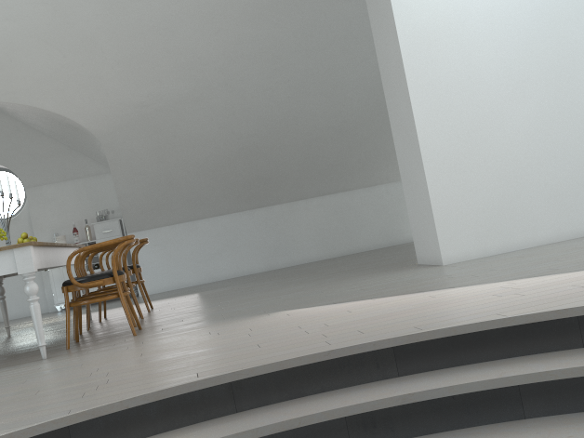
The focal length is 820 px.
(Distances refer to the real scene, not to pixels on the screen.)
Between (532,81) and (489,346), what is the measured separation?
4.06 meters

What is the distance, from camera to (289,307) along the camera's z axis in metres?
5.85

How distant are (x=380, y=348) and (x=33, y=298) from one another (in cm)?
283

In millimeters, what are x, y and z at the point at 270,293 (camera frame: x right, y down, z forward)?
(-201, 678, 7502)

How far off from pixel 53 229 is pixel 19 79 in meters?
3.56

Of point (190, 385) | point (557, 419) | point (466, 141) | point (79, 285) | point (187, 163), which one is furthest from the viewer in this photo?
point (187, 163)

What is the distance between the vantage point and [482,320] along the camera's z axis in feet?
11.9

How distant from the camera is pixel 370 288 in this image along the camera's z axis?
19.9 ft

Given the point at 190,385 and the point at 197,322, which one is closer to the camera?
the point at 190,385

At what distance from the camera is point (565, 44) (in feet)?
23.4

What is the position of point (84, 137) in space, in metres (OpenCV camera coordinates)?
(-2.65, -1.04, 10.42)

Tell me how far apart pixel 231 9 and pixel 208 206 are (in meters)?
3.33

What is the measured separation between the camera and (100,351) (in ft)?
17.5

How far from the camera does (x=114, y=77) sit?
9313 millimetres

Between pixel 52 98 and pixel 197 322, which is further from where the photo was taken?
pixel 52 98

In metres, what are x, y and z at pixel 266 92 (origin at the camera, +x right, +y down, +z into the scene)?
(-0.32, -1.55, 10.09)

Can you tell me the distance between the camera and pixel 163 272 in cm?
1159

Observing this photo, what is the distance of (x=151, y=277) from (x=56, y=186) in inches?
81.8

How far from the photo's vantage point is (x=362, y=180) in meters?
11.9

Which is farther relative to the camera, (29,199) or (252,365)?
(29,199)

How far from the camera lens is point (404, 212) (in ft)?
39.8

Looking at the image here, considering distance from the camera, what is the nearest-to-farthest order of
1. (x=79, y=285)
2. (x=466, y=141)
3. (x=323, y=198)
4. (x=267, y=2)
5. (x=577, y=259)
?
(x=577, y=259), (x=79, y=285), (x=466, y=141), (x=267, y=2), (x=323, y=198)

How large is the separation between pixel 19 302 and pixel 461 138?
775 cm
